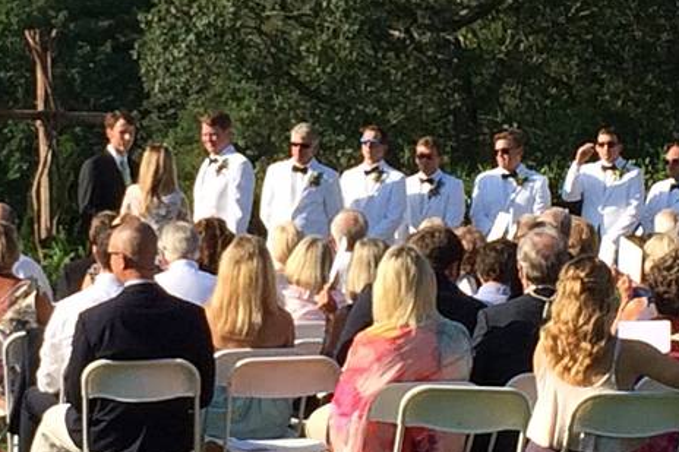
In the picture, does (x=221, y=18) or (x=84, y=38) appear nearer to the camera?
(x=221, y=18)

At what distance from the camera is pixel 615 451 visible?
783cm

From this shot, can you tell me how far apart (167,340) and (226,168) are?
7.47 meters

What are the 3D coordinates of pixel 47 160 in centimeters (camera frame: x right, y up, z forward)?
(-294, 66, 2174)

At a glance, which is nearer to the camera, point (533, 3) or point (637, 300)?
point (637, 300)

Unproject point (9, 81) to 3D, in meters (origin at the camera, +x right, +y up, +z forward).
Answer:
(-9.11, 4.00, 59.67)

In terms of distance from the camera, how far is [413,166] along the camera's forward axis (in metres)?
37.4

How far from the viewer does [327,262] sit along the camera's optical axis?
1050 cm

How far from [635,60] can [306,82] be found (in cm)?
649

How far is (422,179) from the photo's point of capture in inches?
663

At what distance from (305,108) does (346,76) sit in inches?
48.7

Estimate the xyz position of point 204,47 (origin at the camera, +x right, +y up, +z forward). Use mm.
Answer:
(-2518, 3316, 40339)

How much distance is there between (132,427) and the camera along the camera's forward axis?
871cm

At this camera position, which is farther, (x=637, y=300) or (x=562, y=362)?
(x=637, y=300)

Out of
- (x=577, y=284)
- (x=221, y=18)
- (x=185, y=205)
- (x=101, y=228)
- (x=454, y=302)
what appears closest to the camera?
(x=577, y=284)

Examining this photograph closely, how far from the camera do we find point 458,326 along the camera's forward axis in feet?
28.1

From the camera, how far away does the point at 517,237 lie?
11548 millimetres

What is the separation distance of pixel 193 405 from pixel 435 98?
106 ft

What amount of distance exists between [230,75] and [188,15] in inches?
54.2

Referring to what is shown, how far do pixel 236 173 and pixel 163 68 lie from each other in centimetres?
2554

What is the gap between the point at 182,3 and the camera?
41.1 meters

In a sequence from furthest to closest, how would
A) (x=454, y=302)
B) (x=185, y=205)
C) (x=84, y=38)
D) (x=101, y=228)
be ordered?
(x=84, y=38)
(x=185, y=205)
(x=101, y=228)
(x=454, y=302)

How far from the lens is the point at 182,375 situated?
28.0 ft
